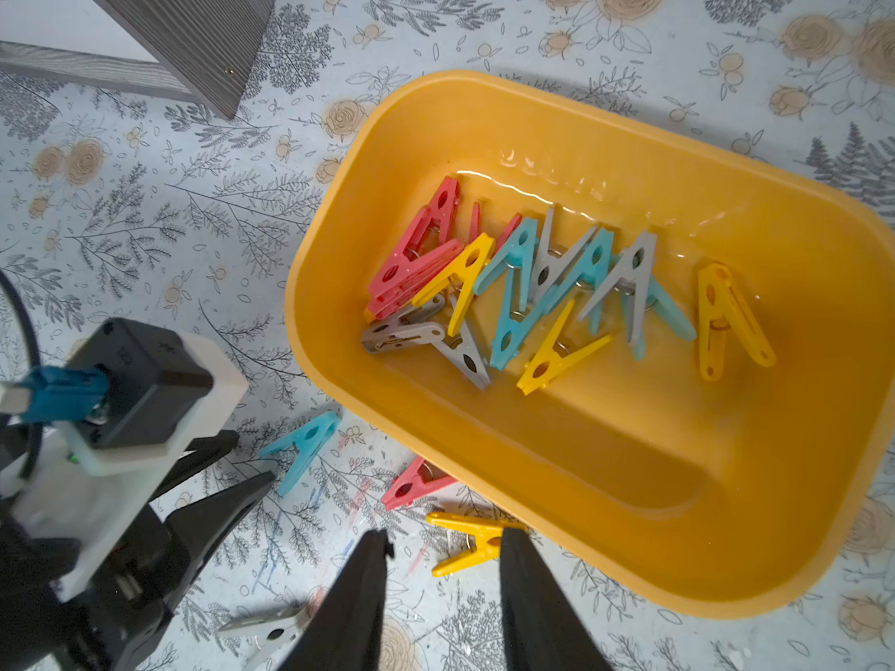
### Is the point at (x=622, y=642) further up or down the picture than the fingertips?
down

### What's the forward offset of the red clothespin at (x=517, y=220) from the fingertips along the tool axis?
17.0 centimetres

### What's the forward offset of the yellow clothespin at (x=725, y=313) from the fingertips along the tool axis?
11.3 centimetres

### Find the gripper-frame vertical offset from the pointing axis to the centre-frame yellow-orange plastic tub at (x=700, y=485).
down: 6.4 centimetres

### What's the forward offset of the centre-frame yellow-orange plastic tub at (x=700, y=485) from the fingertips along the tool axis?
8.1 centimetres

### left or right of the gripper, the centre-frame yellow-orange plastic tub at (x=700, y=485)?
right

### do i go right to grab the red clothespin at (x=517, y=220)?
yep

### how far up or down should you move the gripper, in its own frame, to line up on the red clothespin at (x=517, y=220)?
up: 4.5 centimetres

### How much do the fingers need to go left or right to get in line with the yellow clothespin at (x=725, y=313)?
right: 14.1 centimetres

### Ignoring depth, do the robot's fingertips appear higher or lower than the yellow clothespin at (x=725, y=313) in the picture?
lower

